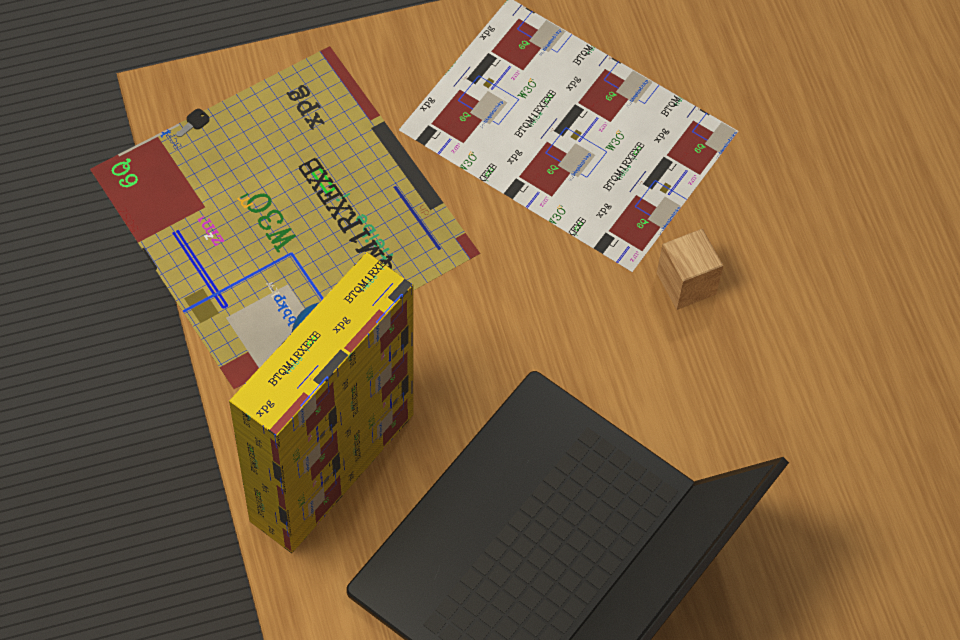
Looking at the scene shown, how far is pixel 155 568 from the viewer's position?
287.4cm

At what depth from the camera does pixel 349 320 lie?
2.023m

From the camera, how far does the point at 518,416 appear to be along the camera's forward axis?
2.280 metres

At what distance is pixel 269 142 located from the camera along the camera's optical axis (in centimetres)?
243.0

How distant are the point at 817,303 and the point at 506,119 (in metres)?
0.387

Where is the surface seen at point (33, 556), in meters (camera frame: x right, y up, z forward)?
(-0.561, -0.297, 2.878)

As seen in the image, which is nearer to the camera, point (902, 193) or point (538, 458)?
point (538, 458)

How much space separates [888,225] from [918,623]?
440 millimetres

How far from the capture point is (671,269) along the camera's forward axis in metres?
2.317

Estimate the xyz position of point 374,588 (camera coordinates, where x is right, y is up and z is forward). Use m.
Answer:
(-0.101, -0.257, 2.193)

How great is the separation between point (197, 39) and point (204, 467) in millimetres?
659

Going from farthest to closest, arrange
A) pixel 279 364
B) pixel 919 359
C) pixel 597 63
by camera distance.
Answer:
pixel 597 63, pixel 919 359, pixel 279 364

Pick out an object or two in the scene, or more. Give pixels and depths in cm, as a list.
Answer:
- block [689,269]: 230.0 cm

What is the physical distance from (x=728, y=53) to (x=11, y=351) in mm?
1075

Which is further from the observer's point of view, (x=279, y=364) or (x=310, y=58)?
(x=310, y=58)

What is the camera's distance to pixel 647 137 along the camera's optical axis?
2.446 m

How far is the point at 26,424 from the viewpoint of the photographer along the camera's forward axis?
9.710 feet

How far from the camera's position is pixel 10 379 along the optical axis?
298.8 cm
